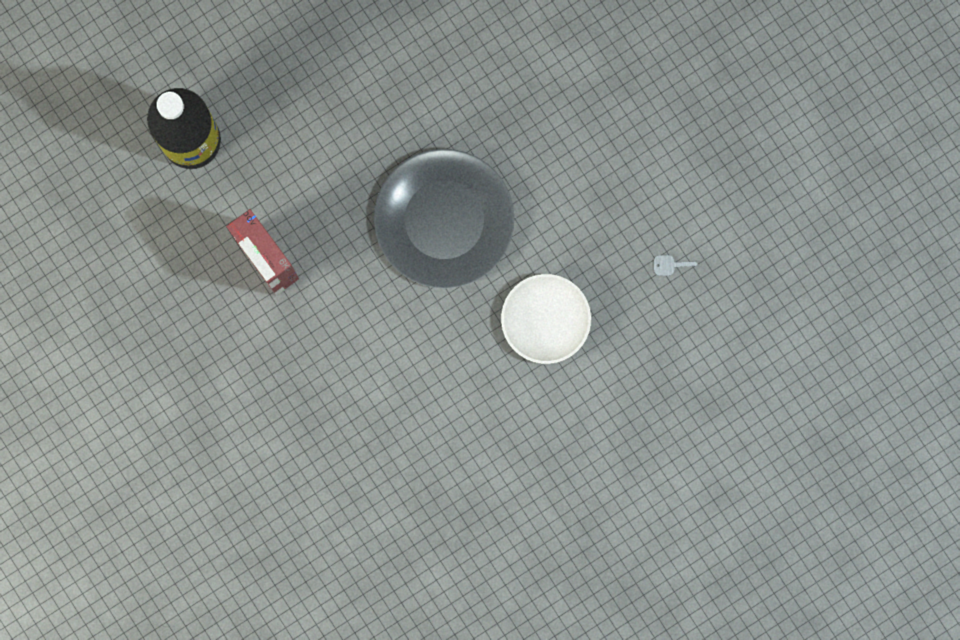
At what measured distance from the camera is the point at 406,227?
13.637ft

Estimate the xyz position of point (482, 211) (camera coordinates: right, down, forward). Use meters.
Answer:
(0.003, -0.138, 4.159)

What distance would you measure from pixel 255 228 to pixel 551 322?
0.42 metres

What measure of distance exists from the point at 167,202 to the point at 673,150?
0.65 m

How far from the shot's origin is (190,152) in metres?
4.02

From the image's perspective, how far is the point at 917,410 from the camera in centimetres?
414.3

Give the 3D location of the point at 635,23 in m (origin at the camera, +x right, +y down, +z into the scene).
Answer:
(0.199, -0.380, 4.184)

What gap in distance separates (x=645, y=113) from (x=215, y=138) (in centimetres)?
55.0

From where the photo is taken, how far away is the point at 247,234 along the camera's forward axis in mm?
3980

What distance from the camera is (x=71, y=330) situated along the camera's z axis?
414.8cm

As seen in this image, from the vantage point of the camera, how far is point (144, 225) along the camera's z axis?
416.0 centimetres

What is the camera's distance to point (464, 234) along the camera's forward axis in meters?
4.16

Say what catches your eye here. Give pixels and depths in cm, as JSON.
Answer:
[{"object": "bottle", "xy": [184, 128], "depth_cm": 394.3}, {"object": "box", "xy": [263, 252], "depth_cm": 397.8}]

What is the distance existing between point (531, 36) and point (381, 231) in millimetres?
317

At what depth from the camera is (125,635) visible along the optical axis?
4.12 m
